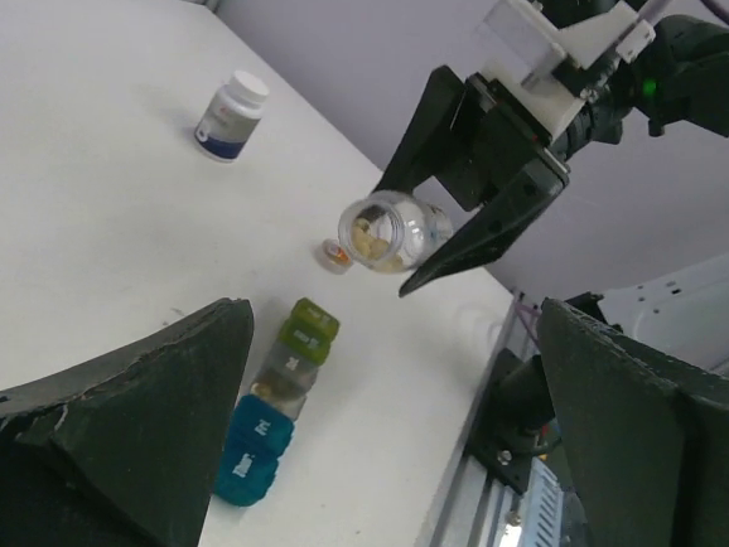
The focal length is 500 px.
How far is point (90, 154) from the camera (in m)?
0.408
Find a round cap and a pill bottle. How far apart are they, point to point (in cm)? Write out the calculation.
Round cap: pixel (249, 87), depth ≈ 48.3 cm
Pill bottle: pixel (389, 231), depth ≈ 27.6 cm
Gap across the image ≈ 20.3 cm
Depth gap = 48.3 - 27.6 = 20.7 cm
Straight-line distance = sqrt(gap across the image^2 + depth gap^2) = sqrt(20.3^2 + 20.7^2) = 29.0 cm
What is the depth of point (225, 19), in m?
0.868
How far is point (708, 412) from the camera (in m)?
0.068
